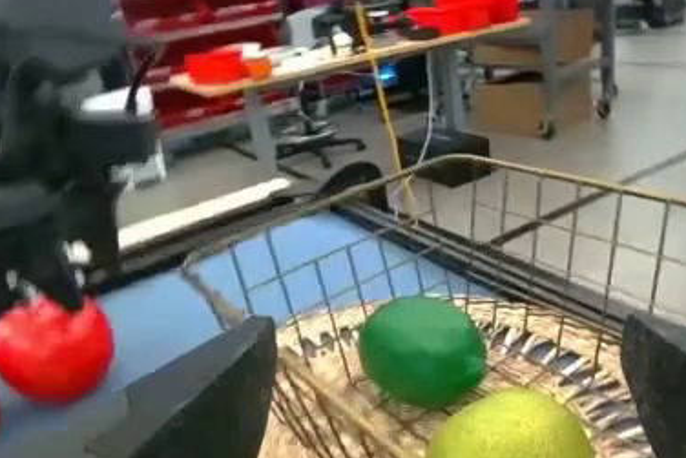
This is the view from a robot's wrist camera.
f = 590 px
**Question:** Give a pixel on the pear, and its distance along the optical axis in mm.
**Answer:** <524, 451>, 236mm

